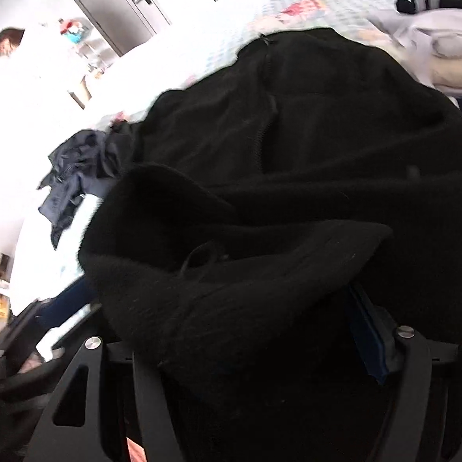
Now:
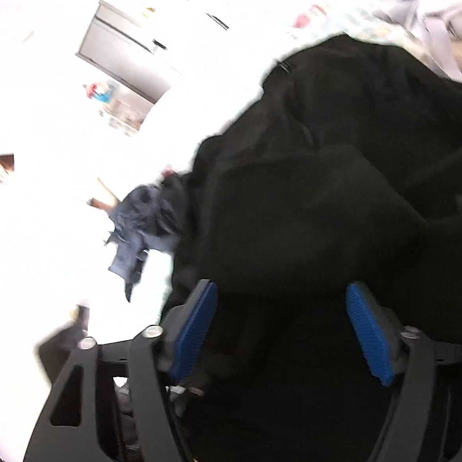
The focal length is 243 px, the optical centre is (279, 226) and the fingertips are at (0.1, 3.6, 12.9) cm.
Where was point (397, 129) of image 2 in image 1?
[358, 112]
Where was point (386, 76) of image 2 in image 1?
[362, 71]
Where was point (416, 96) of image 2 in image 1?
[386, 92]
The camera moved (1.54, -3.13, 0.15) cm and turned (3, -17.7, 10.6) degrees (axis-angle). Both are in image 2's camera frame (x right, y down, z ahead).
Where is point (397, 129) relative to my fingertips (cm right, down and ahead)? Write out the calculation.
Same point in image 1: (358, 112)
Lens distortion: too large to triangulate
Depth by eye ≈ 17.5 cm
Right of the camera ≈ 9.9 cm
Down from the camera ≈ -8.1 cm
From the fingertips = (right, down, depth) − fingertips = (9.9, -8.1, 17.5) − (0.1, 3.6, 12.9) = (9.8, -11.7, 4.6) cm
If I closed now, would that point be between the fingertips? no
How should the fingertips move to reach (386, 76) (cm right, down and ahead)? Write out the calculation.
Same point in image 1: (362, 71)
Lens distortion: too large to triangulate
Depth by eye ≈ 19.5 cm
Right of the camera ≈ 10.9 cm
Down from the camera ≈ -15.3 cm
From the fingertips = (right, down, depth) − fingertips = (10.9, -15.3, 19.5) − (0.1, 3.6, 12.9) = (10.8, -18.9, 6.6) cm
If I closed now, would that point be between the fingertips? no
